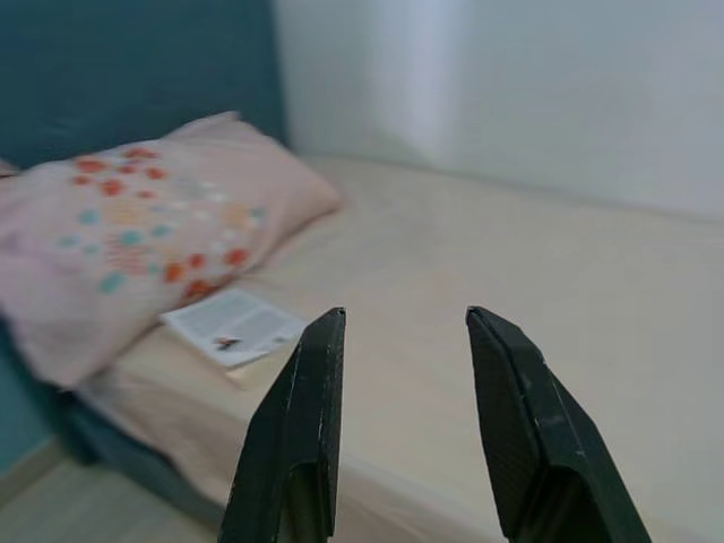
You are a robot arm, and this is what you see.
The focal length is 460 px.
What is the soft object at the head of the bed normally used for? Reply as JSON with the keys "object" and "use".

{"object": "pillow", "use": "resting the head on while sleeping or lying down"}

Which one is less deep in the scene, point (717, 224) or point (111, 394)?

Point (111, 394).

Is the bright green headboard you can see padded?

The headboard is blue, not green.

Taking 0.4 m as the threshold, is point (66, 263) beyond it from the camera? (yes/no)

Yes.

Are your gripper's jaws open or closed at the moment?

My gripper's jaws are open, with a clear gap between them.

is the camera less than 0.4 m away from the booklet seen at (234, 328)
(yes/no)

No.

What's the additional depth of point (140, 284) compared with point (391, 467)?

0.197 m.

